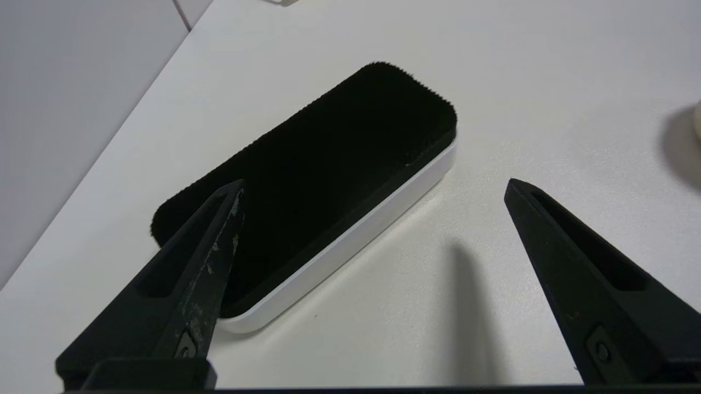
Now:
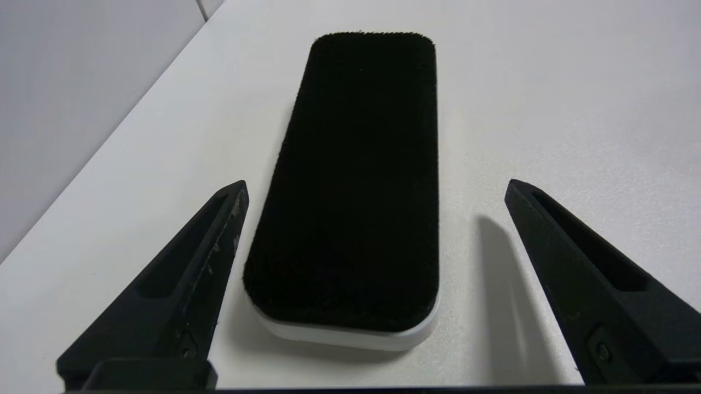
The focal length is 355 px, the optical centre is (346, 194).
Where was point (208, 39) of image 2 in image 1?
[192, 50]
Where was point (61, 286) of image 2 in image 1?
[68, 292]
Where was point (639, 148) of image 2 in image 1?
[582, 160]
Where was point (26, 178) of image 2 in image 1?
[31, 196]
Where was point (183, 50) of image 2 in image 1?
[169, 62]
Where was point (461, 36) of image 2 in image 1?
[431, 48]
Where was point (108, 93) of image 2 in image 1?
[100, 111]
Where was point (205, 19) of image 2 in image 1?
[188, 29]
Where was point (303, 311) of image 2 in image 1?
moved
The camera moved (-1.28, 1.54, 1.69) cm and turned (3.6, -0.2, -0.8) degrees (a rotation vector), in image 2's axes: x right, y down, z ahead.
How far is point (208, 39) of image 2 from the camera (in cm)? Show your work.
Match in image 1: (192, 50)
Lens distortion: small
Corrected for the turn = (192, 50) rotated by (-3.6, 0.2, 0.8) degrees = (199, 73)
Shift in y = 73 - 39 = 34 px
Pixels from centre = 73 - 194 = -121 px
Depth = (focal length * move down - pixels from centre * move ahead) / shift = (355 * 1.54 - (-121) * 1.69) / 34 = (546.7 - (-204.49)) / 34 = 751.19 / 34 = 22.1 cm
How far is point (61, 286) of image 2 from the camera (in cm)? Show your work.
Match in image 1: (68, 292)
Lens distortion: small
Corrected for the turn = (68, 292) rotated by (-3.6, 0.2, 0.8) degrees = (63, 312)
Shift in y = 312 - 286 = 26 px
Pixels from centre = 312 - 194 = 118 px
Depth = (focal length * move down - pixels from centre * move ahead) / shift = (355 * 1.54 - 118 * 1.69) / 26 = (546.7 - 199.42) / 26 = 347.28 / 26 = 13.4 cm
